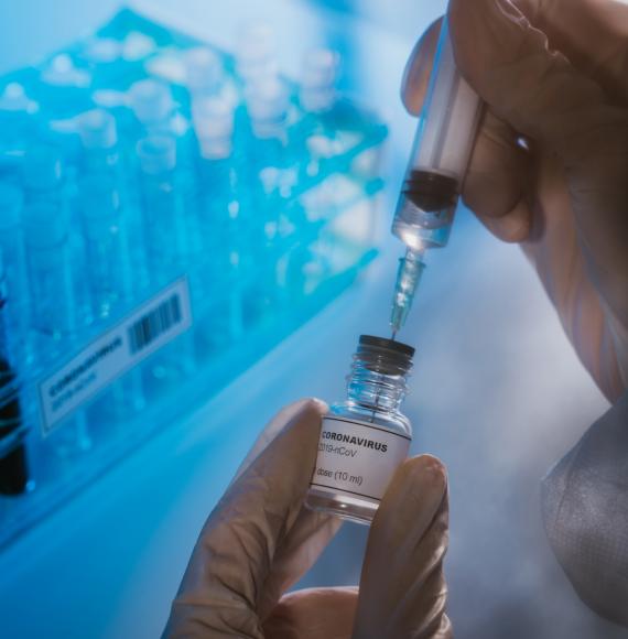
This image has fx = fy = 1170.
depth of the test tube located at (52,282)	33.9 cm.
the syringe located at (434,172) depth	31.9 cm.
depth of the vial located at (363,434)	28.1 cm.
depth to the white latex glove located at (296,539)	31.3 cm.
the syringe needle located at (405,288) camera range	30.8 cm.
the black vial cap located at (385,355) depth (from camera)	28.8 cm.
